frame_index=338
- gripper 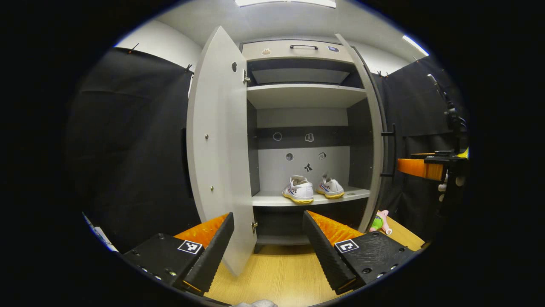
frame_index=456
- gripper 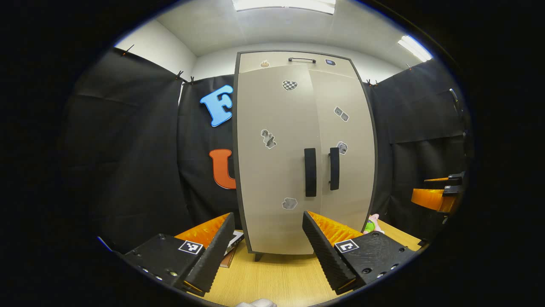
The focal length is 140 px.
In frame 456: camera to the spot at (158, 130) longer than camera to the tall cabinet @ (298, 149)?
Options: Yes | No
Yes
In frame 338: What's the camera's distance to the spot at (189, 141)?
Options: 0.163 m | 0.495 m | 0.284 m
0.163 m
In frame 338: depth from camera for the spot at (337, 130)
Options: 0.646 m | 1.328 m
0.646 m
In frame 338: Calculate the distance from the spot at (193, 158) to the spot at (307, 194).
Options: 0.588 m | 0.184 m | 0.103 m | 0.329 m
0.329 m
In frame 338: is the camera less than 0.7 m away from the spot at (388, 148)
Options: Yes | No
Yes
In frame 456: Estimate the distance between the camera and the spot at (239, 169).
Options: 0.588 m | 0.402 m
0.402 m
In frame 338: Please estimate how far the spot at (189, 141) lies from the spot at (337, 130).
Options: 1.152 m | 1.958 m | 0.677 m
0.677 m
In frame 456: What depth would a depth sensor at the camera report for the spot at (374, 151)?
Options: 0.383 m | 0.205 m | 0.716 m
0.383 m
